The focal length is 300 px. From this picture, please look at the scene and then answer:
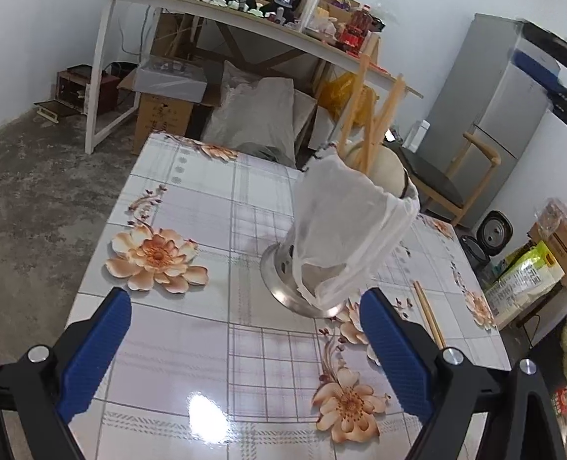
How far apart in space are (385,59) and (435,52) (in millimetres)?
461

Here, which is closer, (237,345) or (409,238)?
(237,345)

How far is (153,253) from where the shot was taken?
0.303m

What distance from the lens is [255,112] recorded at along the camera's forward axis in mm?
1425

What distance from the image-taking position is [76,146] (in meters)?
1.078

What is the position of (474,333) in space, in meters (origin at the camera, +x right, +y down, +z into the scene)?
(0.342, 0.184, 0.438)

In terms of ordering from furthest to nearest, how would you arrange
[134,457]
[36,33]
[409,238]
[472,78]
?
1. [472,78]
2. [36,33]
3. [409,238]
4. [134,457]

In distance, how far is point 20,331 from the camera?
1.643ft

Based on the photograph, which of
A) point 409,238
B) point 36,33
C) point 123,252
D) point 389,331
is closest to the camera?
point 389,331

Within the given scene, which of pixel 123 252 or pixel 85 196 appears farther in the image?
pixel 85 196

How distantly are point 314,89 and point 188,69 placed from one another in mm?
817

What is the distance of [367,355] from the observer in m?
0.320

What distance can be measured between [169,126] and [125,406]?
1199 millimetres

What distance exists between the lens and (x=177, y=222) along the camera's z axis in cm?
35.4

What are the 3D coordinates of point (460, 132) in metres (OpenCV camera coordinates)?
(1.280, -0.660, 1.817)

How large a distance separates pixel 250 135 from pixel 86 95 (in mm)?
900

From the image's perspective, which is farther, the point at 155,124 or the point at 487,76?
the point at 487,76

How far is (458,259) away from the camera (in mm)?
612

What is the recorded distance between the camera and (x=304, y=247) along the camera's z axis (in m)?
0.280

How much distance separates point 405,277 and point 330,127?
1543mm

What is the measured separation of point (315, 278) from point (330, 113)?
1.711 meters

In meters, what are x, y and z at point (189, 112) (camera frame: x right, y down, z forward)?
(-0.382, -0.487, 1.150)

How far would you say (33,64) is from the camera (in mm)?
956
